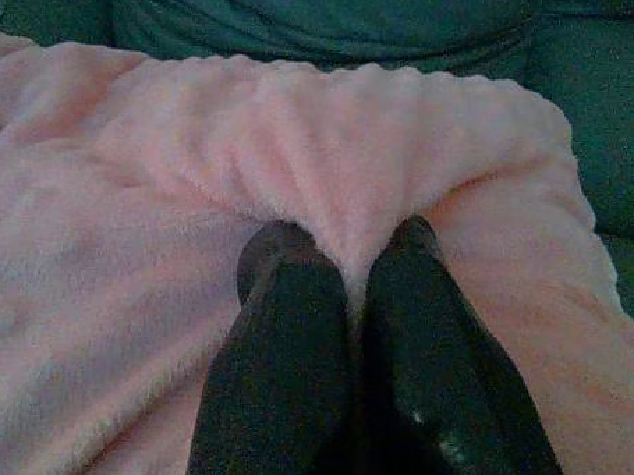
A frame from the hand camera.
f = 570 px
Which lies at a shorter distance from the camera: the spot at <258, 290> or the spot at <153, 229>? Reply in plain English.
Going with the spot at <258, 290>.
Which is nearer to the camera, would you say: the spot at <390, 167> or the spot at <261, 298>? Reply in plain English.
The spot at <261, 298>, by the look of it.
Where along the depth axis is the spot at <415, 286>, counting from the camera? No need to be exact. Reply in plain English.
Estimated at 0.07 metres.
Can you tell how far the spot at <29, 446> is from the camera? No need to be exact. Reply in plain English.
About 0.08 metres from the camera.
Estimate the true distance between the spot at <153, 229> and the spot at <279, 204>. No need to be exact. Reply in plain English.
The distance is about 0.03 metres.
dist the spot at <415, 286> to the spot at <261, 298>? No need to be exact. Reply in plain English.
Somewhere around 0.02 metres.
